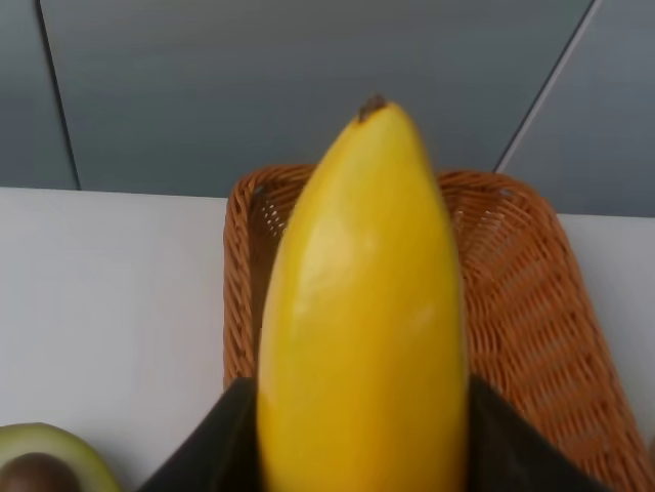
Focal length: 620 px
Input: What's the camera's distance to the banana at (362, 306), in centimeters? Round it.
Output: Its depth is about 8 cm.
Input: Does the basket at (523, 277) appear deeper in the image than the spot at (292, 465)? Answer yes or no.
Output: Yes.
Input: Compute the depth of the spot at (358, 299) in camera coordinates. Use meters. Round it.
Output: Somewhere near 0.08 m.
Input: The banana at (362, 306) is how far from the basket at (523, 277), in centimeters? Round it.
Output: Around 32 cm.
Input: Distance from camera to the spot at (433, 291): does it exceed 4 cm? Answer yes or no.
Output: Yes.
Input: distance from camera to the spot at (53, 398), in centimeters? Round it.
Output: Roughly 32 cm from the viewpoint.
